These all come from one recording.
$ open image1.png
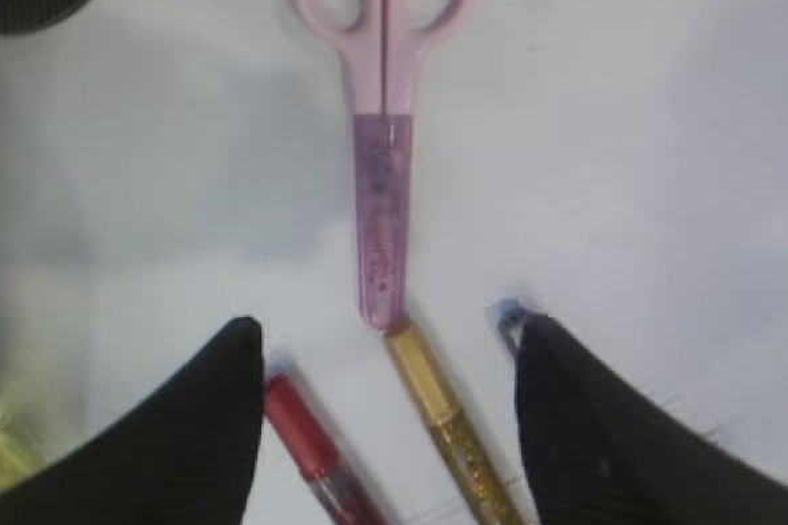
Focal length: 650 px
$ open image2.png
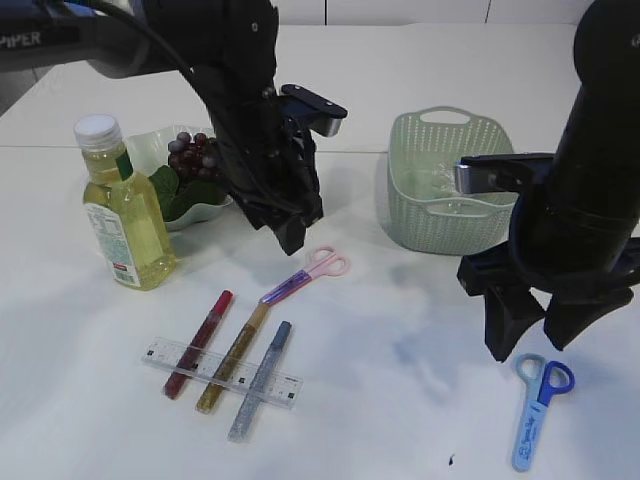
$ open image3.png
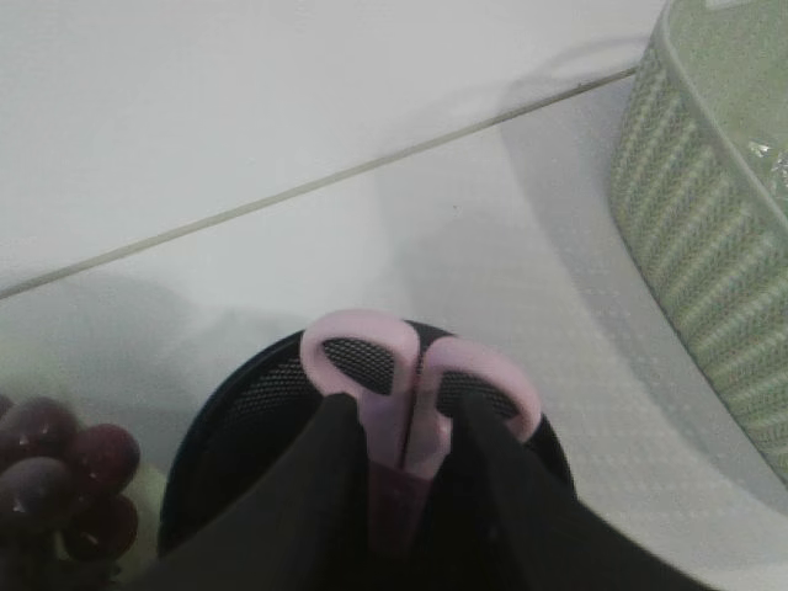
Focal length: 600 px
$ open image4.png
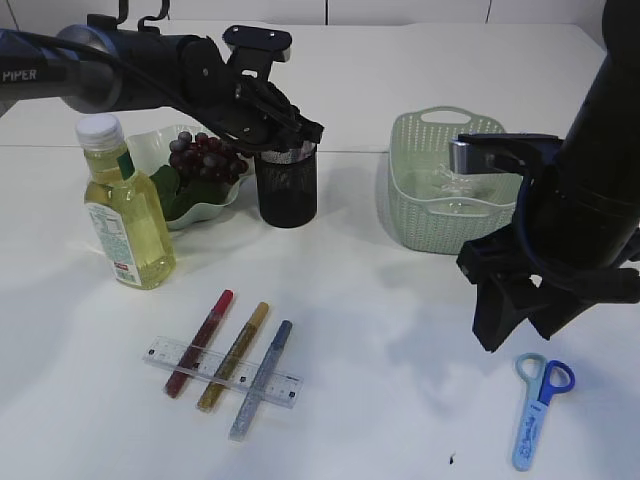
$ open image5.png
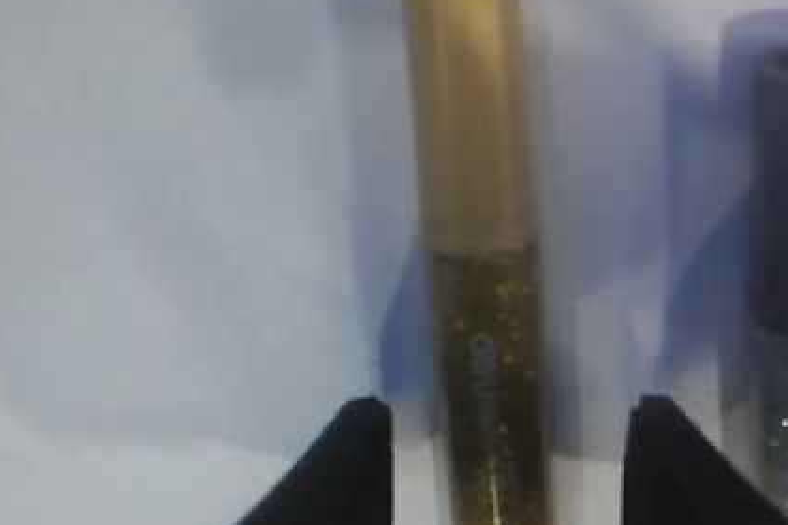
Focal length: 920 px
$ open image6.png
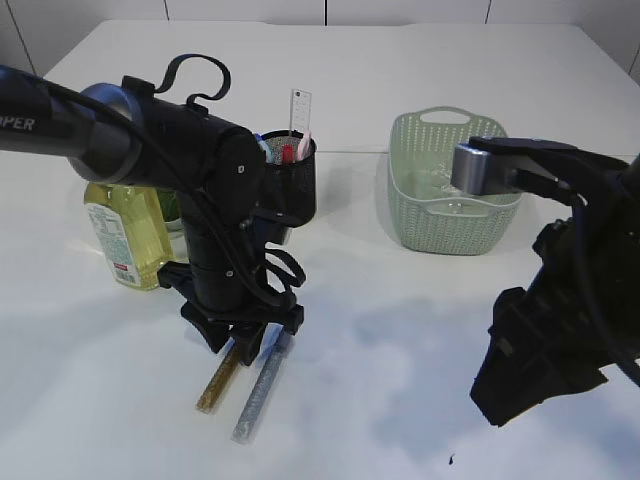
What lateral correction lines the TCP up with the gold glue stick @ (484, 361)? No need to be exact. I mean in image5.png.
left: 3 millimeters

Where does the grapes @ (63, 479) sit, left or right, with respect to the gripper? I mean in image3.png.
left

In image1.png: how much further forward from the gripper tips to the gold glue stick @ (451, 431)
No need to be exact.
66 millimeters

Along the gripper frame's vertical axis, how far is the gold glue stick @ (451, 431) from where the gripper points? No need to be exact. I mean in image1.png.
down: 74 millimeters

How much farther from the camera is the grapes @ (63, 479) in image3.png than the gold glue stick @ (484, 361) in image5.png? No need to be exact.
31 millimeters

